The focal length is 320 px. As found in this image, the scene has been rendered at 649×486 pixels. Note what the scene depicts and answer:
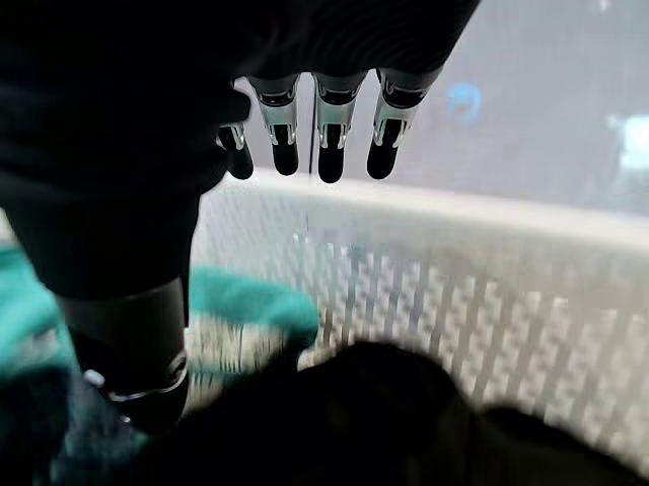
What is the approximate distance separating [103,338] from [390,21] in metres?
0.099

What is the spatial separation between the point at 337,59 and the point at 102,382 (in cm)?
10.0

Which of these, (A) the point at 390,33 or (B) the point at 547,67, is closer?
(A) the point at 390,33

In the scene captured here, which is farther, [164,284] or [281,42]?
[164,284]

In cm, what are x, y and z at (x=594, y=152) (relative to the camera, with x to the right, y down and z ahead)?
(35.8, -13.2, 39.7)

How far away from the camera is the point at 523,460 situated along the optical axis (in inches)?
5.03

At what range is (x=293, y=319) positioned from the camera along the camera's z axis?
0.579ft

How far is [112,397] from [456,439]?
4.93 inches

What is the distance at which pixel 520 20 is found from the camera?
0.400 metres

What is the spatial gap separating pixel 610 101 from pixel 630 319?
0.978ft

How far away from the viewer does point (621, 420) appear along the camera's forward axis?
214mm

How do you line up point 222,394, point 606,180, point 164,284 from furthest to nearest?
point 606,180 > point 222,394 > point 164,284

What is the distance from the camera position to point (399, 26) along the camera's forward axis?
0.069 meters

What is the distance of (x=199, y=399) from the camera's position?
148 mm

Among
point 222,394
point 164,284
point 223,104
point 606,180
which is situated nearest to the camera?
point 223,104

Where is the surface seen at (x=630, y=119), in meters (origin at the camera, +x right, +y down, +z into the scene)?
(0.384, -0.165, 0.374)

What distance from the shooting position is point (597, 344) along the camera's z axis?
0.238 metres

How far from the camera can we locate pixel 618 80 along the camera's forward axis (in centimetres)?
37.1

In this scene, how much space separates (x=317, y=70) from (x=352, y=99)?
54 millimetres

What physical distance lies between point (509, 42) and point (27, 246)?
1.786 ft

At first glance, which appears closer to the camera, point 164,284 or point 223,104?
point 223,104

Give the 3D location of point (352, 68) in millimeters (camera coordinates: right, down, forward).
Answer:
(11, -48, 81)

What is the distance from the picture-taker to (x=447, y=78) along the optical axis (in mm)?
451
